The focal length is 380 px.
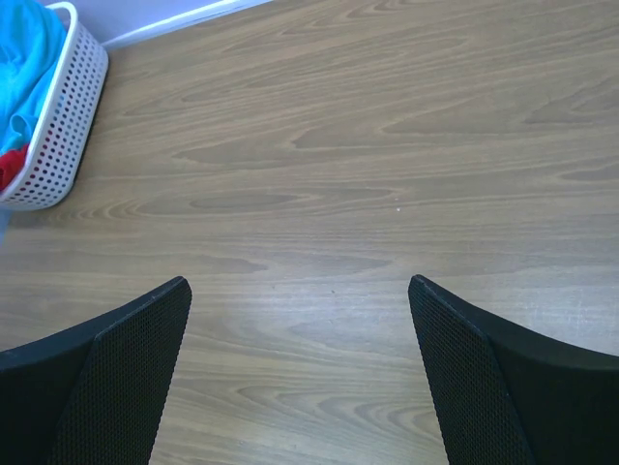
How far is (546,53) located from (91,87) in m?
0.645

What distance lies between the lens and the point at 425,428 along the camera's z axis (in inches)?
12.27

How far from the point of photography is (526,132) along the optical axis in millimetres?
346

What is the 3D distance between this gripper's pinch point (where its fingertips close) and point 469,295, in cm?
23.0

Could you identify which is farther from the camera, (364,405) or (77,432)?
(364,405)

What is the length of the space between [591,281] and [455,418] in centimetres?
26.2

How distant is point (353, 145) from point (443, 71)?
0.121 meters

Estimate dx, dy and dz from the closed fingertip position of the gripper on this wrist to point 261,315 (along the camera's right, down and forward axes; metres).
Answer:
(-0.047, 0.066, 0.253)

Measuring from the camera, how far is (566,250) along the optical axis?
307 millimetres

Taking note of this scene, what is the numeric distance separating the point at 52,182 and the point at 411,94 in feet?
1.727

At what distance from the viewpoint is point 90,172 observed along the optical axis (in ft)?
1.956

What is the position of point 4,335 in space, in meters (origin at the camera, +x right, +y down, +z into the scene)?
(-0.466, 0.153, 0.568)

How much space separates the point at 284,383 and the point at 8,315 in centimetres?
48.9

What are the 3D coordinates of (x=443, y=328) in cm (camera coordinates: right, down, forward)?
(3.9, 2.8, 11.2)

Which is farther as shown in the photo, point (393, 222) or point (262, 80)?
point (262, 80)

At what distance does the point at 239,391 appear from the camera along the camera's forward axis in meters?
0.388

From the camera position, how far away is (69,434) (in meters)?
0.077

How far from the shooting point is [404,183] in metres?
0.379

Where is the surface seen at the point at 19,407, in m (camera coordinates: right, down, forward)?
(-0.050, 0.030, 0.064)

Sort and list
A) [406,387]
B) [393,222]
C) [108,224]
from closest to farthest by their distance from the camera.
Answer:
[406,387]
[393,222]
[108,224]

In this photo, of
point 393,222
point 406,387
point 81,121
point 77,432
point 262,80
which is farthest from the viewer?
point 81,121

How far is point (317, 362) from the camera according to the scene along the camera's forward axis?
0.364 meters

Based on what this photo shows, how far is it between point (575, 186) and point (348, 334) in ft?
0.773

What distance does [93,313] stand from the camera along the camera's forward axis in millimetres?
505

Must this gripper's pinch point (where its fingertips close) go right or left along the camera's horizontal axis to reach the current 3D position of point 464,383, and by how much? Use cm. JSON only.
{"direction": "right", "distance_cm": 4.5}

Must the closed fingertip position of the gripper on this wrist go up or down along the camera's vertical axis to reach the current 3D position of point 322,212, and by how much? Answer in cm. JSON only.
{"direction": "up", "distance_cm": 4.3}

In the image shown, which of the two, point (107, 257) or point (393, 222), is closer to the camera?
point (393, 222)
